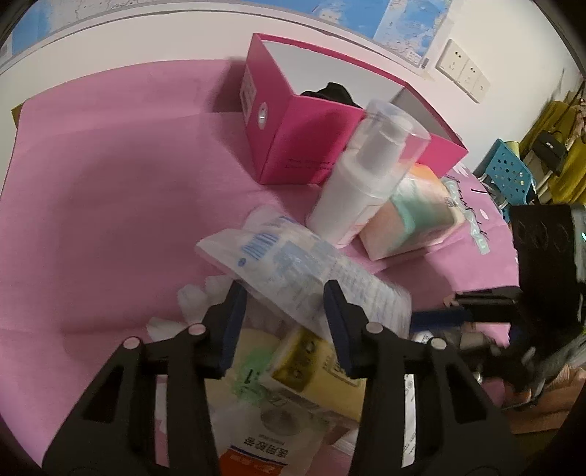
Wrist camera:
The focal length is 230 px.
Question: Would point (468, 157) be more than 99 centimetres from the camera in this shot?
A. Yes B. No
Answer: B

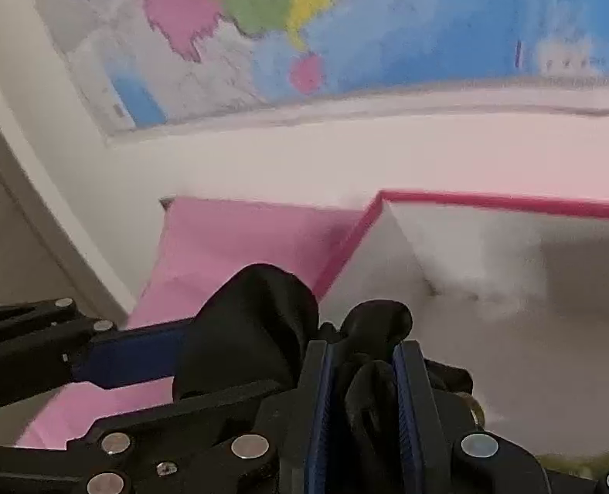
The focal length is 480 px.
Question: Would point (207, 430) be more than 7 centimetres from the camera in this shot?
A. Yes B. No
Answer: A

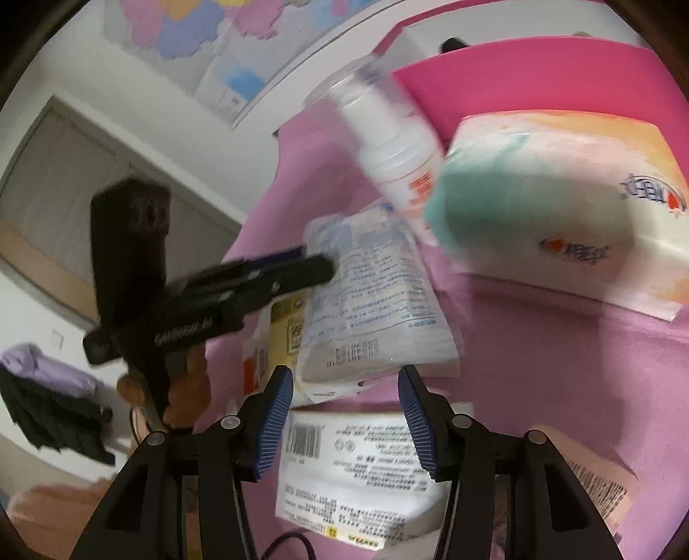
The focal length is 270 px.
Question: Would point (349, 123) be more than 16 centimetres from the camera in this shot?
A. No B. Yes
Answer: A

